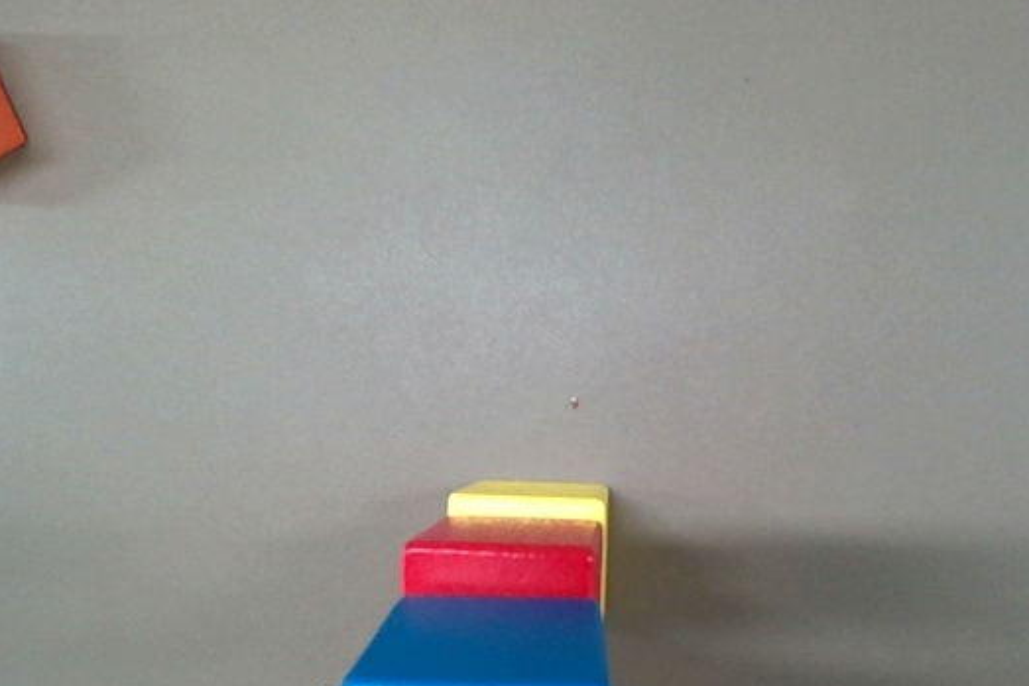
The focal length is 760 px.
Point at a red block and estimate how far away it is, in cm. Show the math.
Pixel: (463, 555)
Edge pixels: (404, 555), (600, 560)
Size in pixels = √((600 - 404)² + (560 - 555)²) = 196 px
Physical size ≈ 4.9 cm
Depth = focal length × physical size / size in pixels = 760 × 4.9 / 196 = 19.0 cm
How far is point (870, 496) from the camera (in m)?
0.269
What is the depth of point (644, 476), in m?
0.277
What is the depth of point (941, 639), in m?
0.270
